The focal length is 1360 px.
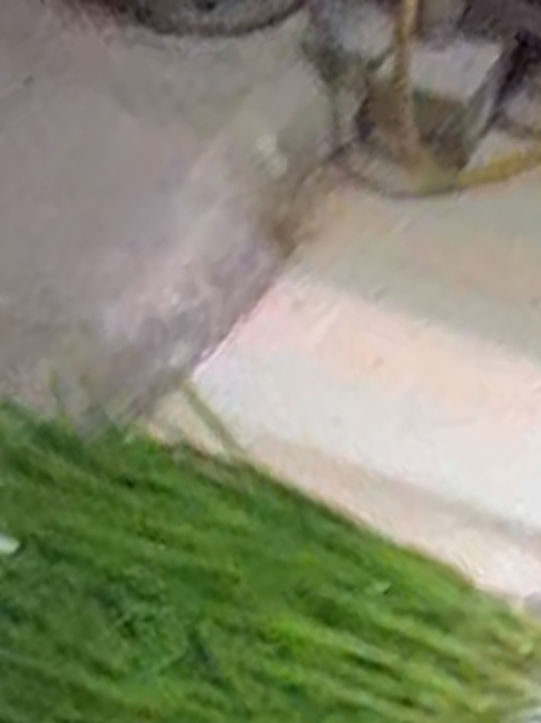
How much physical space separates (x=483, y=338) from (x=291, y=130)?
33.5 centimetres

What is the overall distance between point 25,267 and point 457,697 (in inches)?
22.90

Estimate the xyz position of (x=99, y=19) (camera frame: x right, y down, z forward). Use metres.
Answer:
(-0.196, -0.393, 1.542)

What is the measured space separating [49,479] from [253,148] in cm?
51.8

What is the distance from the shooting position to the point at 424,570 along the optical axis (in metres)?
1.067

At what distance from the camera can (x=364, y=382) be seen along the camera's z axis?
135.6 centimetres

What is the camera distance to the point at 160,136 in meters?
1.454

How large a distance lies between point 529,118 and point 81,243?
23.27 inches

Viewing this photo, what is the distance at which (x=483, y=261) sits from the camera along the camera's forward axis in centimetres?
151.1

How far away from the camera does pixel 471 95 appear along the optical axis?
1583mm

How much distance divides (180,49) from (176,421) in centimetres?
48.8

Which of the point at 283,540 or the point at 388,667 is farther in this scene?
the point at 283,540

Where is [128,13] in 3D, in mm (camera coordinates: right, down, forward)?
(-163, -397, 1528)

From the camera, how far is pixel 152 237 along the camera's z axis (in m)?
1.372

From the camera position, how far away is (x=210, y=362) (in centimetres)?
131.4

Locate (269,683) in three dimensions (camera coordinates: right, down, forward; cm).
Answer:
(0.0, 21.5, 94.3)

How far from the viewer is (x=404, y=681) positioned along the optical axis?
959mm

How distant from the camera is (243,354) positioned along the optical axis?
1.329 metres

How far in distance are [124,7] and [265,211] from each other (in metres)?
0.298
